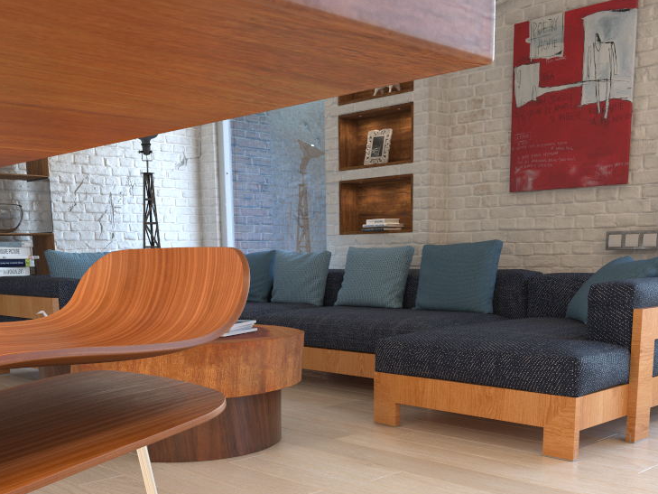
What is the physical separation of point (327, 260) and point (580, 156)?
5.79 ft

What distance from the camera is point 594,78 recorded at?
4.56 meters

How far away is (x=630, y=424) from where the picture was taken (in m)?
3.05

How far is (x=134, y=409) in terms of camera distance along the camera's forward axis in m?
0.79

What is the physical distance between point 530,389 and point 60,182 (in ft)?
15.2

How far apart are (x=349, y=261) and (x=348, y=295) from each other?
241mm

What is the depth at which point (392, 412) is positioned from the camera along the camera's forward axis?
11.2 feet

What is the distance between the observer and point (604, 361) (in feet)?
9.49

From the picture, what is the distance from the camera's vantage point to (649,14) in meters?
4.39

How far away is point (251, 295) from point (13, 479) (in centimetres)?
518

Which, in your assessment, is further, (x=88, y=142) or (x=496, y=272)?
(x=496, y=272)

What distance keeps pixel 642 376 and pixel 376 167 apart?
9.26 feet

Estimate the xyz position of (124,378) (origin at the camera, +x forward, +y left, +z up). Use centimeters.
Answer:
(95, 25, -16)

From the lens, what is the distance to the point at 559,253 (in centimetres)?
471

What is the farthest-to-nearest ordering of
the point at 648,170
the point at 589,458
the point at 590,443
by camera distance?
the point at 648,170 > the point at 590,443 > the point at 589,458

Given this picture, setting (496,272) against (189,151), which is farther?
(189,151)

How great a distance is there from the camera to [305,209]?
6.45 m

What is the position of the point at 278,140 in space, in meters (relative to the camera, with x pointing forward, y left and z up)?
(6.68, 0.41, 0.84)

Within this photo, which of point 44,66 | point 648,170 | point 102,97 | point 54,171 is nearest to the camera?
point 44,66

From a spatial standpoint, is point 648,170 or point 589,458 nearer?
point 589,458

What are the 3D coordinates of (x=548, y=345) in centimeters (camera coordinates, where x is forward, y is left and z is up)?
(297, -83, -37)

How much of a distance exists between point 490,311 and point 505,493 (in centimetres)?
201

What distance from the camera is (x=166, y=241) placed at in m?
7.05
